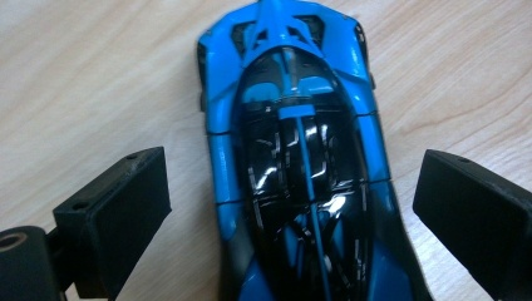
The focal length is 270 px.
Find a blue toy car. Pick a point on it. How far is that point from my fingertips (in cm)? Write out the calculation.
Where the fingertips would meet: at (289, 168), depth ≈ 11.4 cm
Blue toy car: at (316, 246), depth ≈ 7.8 cm
Ahead = object depth - fingertip depth = 7.8 - 11.4 = -3.6 cm
Right of the fingertips ≈ 0.5 cm
Down from the fingertips ≈ 2.0 cm
Straight-line distance = √(ahead² + right² + down²) = √((-3.6)² + 0.5² + 2.0²) = 4.1 cm
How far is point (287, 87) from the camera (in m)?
0.10
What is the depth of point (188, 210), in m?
0.12
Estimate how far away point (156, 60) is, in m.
0.13
